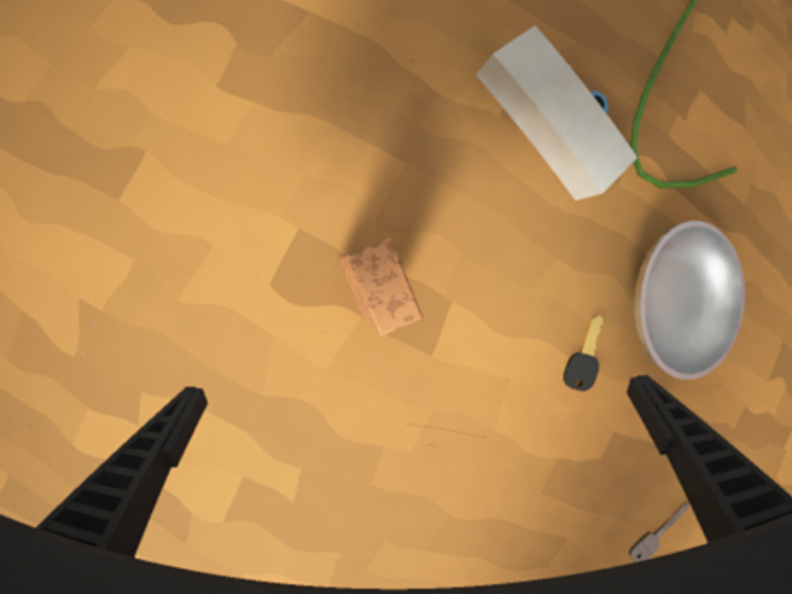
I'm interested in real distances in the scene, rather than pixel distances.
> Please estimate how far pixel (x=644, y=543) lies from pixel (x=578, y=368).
Approximately 14.3 cm
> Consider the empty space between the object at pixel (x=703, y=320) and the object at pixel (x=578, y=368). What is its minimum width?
Approximately 1.7 cm
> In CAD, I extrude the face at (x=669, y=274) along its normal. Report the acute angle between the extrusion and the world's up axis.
Approximately 0°
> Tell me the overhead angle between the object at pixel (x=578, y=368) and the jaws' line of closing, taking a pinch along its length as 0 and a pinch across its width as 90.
Approximately 69°
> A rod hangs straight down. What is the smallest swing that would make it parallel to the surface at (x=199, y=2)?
Approximately 90°
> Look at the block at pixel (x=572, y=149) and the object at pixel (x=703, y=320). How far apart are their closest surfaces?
Approximately 4.1 cm
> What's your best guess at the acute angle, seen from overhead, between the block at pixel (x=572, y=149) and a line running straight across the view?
Approximately 49°
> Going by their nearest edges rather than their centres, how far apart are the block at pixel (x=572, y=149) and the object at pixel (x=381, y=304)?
Approximately 9.6 cm
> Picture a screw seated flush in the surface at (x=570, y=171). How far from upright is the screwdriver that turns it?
Approximately 90°
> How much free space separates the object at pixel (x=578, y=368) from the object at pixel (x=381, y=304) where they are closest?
Approximately 9.6 cm
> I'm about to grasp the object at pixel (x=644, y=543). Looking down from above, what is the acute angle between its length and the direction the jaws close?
Approximately 36°
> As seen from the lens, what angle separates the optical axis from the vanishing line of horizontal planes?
Approximately 80°
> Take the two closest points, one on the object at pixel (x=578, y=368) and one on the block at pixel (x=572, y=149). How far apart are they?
Approximately 6.1 cm
